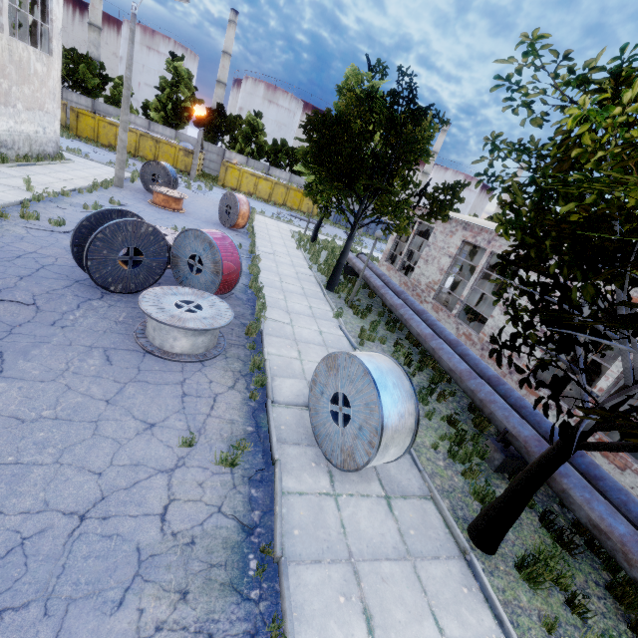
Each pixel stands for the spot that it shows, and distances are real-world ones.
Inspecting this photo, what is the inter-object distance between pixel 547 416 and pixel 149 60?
78802mm

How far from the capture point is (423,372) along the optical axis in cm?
1077

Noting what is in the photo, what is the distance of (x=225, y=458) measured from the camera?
504cm

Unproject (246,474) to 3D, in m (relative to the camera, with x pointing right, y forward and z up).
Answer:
(-1.15, 5.10, -2.48)

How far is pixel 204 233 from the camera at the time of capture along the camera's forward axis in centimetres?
908

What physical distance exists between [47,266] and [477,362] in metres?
12.5

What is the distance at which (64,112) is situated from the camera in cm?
3356

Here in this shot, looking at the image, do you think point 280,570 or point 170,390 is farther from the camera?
point 170,390

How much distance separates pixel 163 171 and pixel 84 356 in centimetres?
1778

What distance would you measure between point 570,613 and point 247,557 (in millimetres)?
5073

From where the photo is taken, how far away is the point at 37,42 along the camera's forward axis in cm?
1670

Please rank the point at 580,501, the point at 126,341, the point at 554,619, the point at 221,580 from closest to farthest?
the point at 221,580
the point at 554,619
the point at 580,501
the point at 126,341

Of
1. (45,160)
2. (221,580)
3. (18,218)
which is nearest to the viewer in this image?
(221,580)

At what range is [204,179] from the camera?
35.7 m

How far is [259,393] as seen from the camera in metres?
6.99

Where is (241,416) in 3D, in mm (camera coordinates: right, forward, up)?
(-1504, 6211, -1892)

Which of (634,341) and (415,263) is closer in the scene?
(634,341)

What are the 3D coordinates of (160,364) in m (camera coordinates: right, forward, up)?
(-3.34, 6.74, -0.96)

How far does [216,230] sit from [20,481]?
7.56 m

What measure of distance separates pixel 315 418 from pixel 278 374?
1.86 metres

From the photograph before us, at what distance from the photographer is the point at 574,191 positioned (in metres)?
2.80

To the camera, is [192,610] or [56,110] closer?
[192,610]

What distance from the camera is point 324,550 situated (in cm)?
449
